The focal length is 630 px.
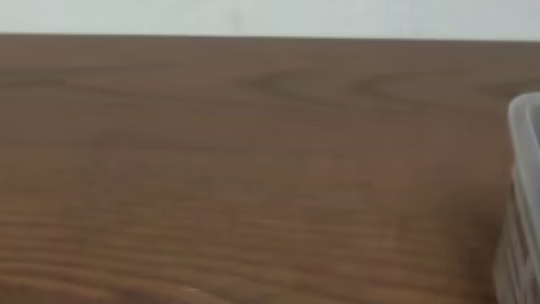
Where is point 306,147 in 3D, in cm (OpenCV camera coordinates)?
(2.5, -0.4, 45.8)

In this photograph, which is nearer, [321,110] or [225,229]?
[225,229]

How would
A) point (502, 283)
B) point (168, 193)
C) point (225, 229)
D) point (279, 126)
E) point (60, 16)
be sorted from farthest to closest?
point (60, 16)
point (279, 126)
point (168, 193)
point (225, 229)
point (502, 283)

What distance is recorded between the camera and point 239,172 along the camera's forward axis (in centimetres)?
43.0

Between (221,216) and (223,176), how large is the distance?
0.043 m

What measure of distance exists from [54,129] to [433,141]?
28.4cm

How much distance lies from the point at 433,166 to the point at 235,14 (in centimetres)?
26.4

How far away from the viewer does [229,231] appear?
37.7 cm

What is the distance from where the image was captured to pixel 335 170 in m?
0.433

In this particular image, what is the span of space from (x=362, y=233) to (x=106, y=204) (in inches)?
6.30

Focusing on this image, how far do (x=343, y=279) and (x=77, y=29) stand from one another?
412 millimetres

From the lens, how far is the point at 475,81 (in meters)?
0.546

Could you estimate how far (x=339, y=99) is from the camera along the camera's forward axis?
1.696 ft

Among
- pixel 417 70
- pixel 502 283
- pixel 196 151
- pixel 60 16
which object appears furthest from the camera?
pixel 60 16

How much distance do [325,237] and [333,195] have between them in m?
0.042

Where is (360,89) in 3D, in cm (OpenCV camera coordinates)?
(7.3, -5.3, 53.4)

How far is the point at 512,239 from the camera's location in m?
0.309

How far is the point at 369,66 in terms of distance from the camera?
0.569m

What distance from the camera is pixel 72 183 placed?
0.412m

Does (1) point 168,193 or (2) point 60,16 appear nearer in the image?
(1) point 168,193

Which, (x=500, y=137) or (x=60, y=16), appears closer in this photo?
(x=500, y=137)

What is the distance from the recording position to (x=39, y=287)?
0.332 m

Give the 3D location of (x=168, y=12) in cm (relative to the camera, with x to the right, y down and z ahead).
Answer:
(-10.2, -13.8, 60.9)
